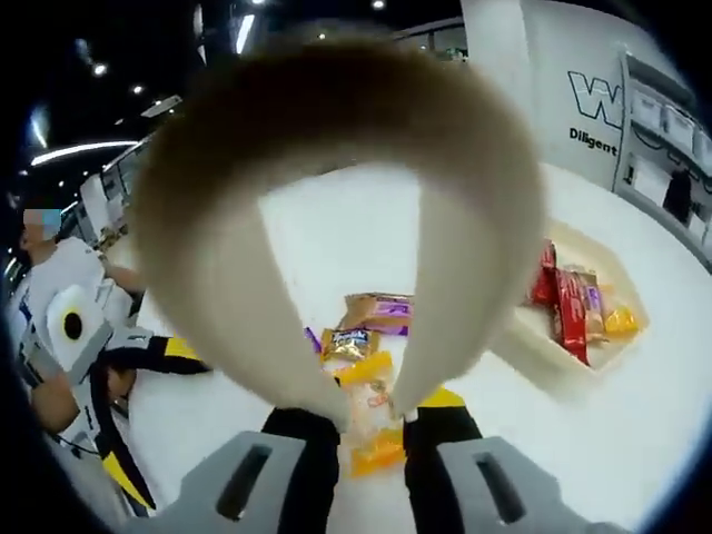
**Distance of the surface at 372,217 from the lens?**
That's 12.9 inches.

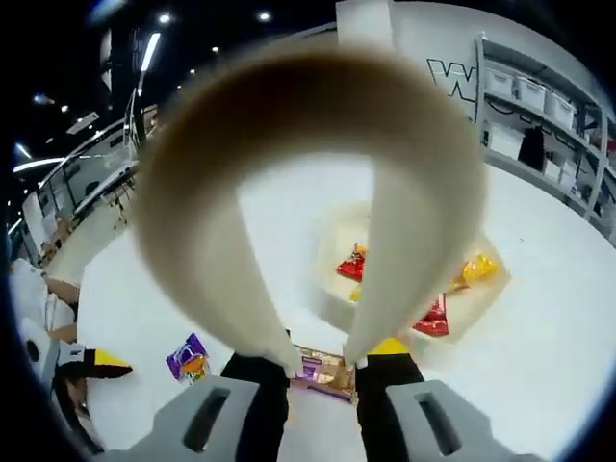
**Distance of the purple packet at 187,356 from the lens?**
That's 5.0 inches.

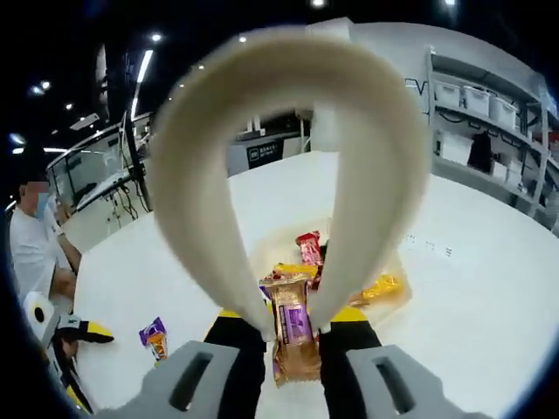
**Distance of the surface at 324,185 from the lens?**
That's 21.5 inches.

